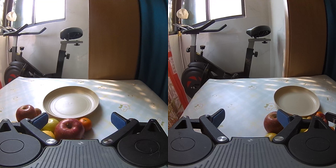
Question: How far does the camera sit from the surface at [182, 18]?
Answer: The camera is 83.7 centimetres from the surface at [182, 18].

Question: Quick check: how far is the plate at [297, 100] from the surface at [182, 18]?
Answer: Looks like 157.0 centimetres.

Question: Estimate depth: the plate at [297, 100].
Answer: 37.7 centimetres or so.

Question: Estimate how far from the lens the red apple at [271, 122] is.
Answer: 23.2 centimetres.

Question: Let me know whether the surface at [270, 65] is farther from the camera than 60 centimetres. Yes or no?
Answer: Yes.

Question: Which is further into the scene, the surface at [330, 77] or the surface at [223, 43]?
Answer: the surface at [223, 43]

